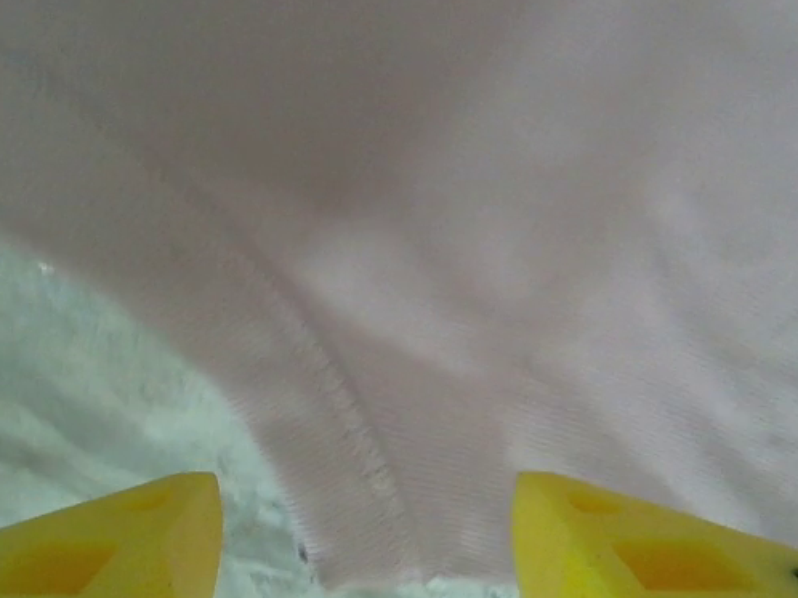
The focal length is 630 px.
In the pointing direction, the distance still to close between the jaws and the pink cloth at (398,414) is 54 millimetres.
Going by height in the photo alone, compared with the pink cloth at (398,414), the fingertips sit lower.
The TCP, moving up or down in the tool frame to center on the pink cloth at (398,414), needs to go 25 millimetres down.
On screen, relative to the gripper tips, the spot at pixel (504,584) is lower.
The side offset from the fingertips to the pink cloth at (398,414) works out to 8 millimetres to the right.
